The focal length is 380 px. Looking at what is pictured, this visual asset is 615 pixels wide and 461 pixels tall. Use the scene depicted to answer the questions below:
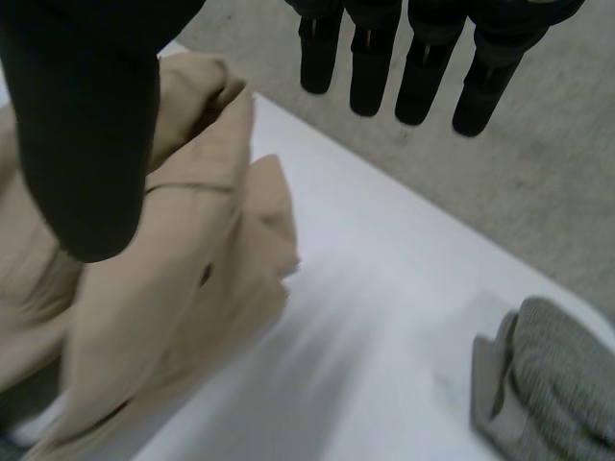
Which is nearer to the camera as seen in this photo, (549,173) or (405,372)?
(405,372)

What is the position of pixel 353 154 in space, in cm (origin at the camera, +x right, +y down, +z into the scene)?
(9.2, -13.8, 71.3)

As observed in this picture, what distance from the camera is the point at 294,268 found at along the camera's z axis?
1.237ft

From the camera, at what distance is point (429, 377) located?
335 mm

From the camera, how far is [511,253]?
646mm

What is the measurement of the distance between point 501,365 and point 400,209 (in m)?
0.287

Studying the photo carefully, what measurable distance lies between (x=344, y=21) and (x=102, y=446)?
2.198ft

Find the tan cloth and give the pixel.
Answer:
[164, 279]

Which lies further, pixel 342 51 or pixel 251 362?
pixel 342 51

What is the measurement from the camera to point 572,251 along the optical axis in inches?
23.66

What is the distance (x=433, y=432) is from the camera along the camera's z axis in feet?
0.959

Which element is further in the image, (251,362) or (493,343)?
(493,343)

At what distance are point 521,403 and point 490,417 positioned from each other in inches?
1.02

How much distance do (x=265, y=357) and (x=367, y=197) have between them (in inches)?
13.85

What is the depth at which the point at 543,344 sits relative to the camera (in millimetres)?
332

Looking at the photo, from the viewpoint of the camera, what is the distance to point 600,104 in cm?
52.2

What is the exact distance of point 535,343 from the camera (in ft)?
1.109

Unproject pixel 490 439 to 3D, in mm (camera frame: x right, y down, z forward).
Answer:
(154, 175, 310)
